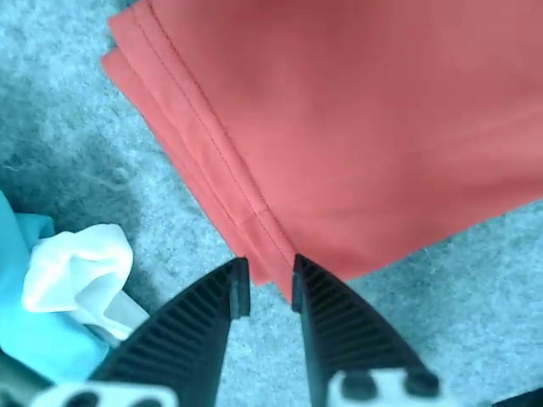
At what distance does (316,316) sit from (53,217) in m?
0.148

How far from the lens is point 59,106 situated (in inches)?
6.52

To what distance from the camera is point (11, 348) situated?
0.145 metres

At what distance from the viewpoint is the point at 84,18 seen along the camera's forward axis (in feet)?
0.497

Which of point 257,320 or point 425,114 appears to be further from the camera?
point 257,320

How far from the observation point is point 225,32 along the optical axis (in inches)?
6.13

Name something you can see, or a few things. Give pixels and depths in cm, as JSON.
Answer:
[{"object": "red shirt", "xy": [356, 127], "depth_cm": 17.5}, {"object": "white scrap", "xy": [77, 271], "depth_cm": 16.1}]

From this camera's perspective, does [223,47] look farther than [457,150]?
No

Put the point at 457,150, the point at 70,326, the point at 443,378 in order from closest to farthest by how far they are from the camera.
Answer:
the point at 70,326 < the point at 457,150 < the point at 443,378

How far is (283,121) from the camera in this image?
17.2 cm

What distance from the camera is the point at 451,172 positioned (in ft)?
0.613

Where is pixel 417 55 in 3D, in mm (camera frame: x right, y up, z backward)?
(62, 63, -162)

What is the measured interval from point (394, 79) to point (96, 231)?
141 millimetres

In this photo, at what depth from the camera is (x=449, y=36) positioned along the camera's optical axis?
0.159 m

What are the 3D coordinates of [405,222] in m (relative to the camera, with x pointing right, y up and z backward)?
(0.070, -0.009, -0.198)

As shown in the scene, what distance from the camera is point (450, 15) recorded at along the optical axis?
0.512 feet

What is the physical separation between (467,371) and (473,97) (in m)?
0.179

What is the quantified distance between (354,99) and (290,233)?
0.238ft
